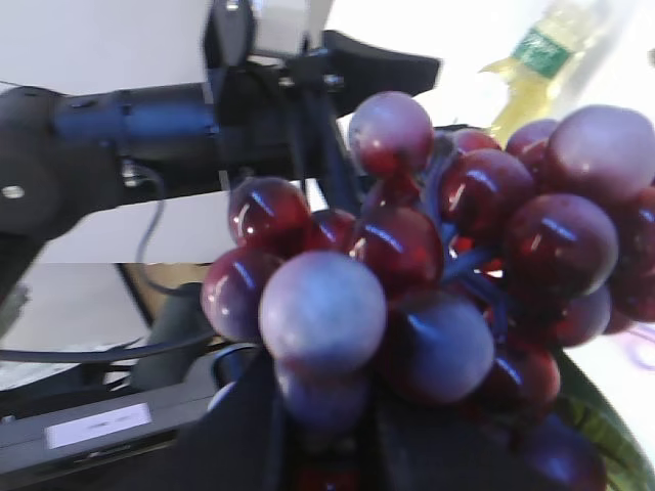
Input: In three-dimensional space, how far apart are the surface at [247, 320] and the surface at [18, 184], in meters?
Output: 0.221 m
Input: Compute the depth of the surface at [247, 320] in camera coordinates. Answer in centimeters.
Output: 9.2 cm
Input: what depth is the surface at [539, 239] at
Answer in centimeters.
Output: 8.7 cm
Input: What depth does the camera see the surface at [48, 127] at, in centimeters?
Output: 25.8 cm
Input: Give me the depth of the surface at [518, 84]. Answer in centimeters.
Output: 42.0 cm
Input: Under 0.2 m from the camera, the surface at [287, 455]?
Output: Yes
